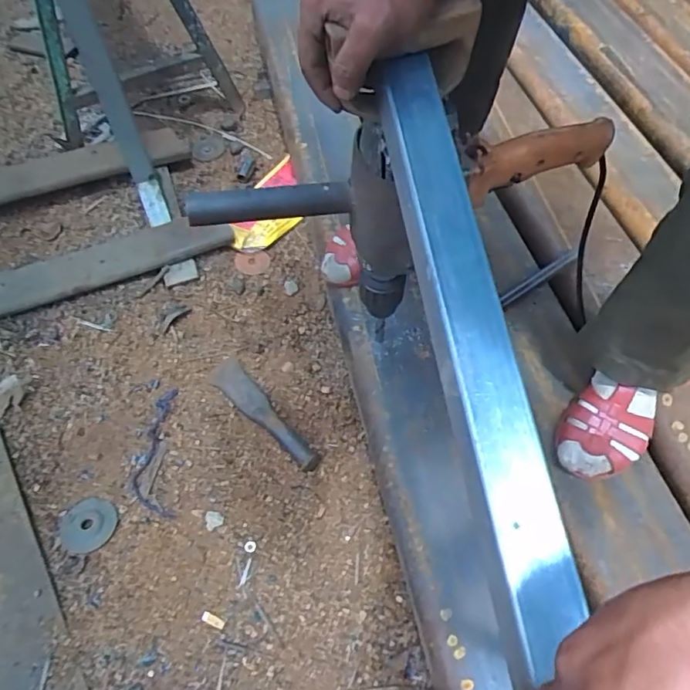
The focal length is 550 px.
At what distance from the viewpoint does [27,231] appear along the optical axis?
103.7cm

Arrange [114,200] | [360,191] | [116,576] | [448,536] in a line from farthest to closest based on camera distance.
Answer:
1. [114,200]
2. [116,576]
3. [448,536]
4. [360,191]

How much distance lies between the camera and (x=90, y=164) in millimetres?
1085

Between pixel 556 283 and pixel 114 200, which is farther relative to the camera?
pixel 114 200

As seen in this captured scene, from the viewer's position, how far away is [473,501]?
0.640 meters

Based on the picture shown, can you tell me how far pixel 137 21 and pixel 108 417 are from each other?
1129mm

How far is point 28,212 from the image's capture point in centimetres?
105.3

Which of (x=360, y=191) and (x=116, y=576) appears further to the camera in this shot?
(x=116, y=576)

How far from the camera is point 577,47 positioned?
3.821 feet

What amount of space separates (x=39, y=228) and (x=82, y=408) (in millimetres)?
413

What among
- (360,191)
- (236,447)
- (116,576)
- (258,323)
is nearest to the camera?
(360,191)

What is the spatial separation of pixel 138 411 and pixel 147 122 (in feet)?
2.181

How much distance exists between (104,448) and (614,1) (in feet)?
4.506

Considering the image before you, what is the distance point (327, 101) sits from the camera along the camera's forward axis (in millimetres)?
430

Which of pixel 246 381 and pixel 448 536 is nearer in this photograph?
pixel 448 536

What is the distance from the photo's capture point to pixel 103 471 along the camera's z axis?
78.5 cm

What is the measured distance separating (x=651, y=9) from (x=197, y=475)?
1.337 m

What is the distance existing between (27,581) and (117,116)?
662mm

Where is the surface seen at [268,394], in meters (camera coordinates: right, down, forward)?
(-0.118, 0.077, 0.851)

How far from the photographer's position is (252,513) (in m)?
0.751

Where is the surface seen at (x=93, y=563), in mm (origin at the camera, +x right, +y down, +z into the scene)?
(-326, 283, 713)

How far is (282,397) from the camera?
844mm

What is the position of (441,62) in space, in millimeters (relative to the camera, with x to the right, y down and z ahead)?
(75, -221, 430)
